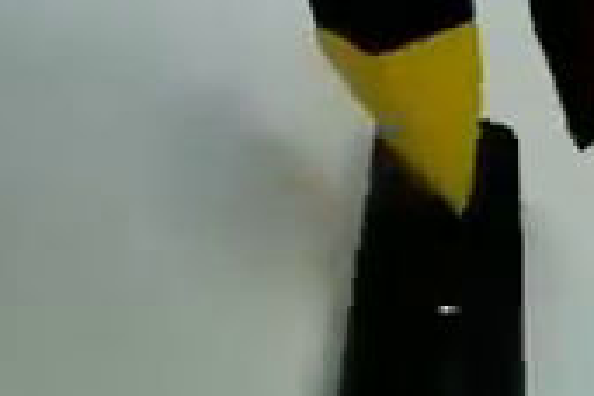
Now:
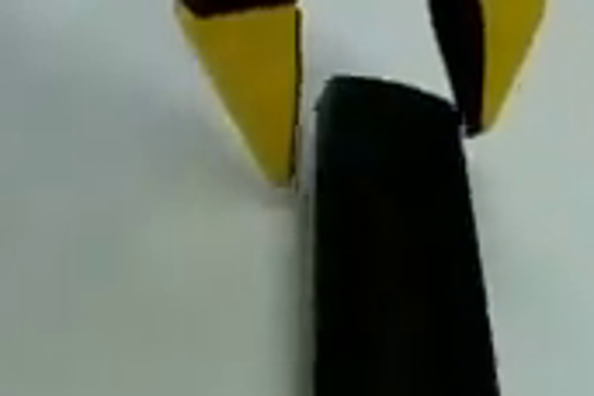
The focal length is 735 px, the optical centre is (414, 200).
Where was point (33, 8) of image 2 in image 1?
[49, 1]
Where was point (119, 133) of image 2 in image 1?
[144, 141]
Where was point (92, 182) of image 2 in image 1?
[117, 193]
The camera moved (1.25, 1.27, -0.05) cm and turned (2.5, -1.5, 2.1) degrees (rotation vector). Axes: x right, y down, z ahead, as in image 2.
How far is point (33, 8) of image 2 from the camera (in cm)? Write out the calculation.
In image 1: (49, 1)
Lens distortion: too large to triangulate
Depth: about 20.2 cm
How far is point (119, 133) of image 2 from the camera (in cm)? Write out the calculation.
In image 1: (144, 141)
Lens distortion: too large to triangulate
Depth: about 18.0 cm
